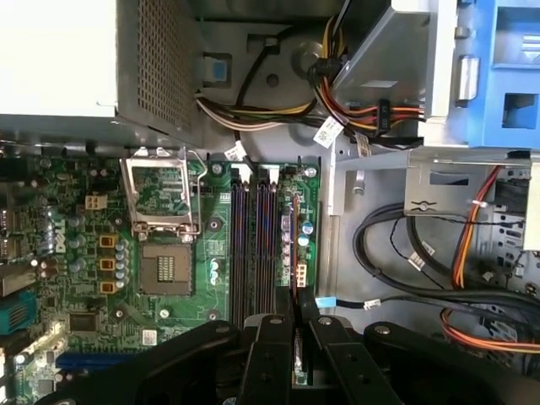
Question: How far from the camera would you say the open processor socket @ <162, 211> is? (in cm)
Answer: 25.8 cm.

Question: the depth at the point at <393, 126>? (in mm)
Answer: Estimated at 259 mm.

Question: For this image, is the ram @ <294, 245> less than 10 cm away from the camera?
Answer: no

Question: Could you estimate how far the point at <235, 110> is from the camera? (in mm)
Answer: The depth is 248 mm.

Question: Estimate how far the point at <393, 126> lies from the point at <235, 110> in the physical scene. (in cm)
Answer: Straight line: 12.3 cm.

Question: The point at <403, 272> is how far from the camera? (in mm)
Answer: The depth is 279 mm.

